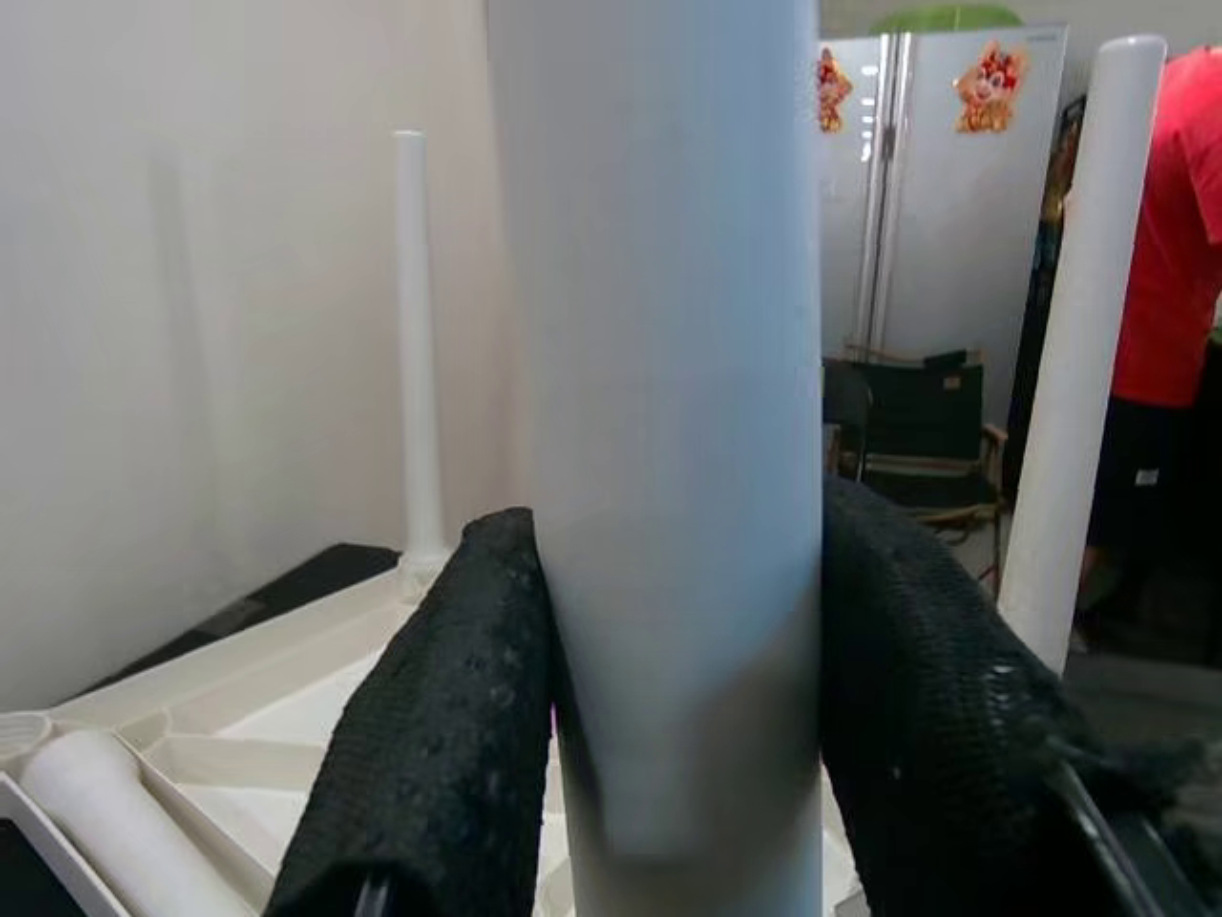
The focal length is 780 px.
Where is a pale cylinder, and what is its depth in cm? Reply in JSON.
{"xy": [655, 123], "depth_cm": 6.5}
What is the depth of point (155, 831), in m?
0.378
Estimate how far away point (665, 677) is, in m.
0.073
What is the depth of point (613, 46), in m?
0.064
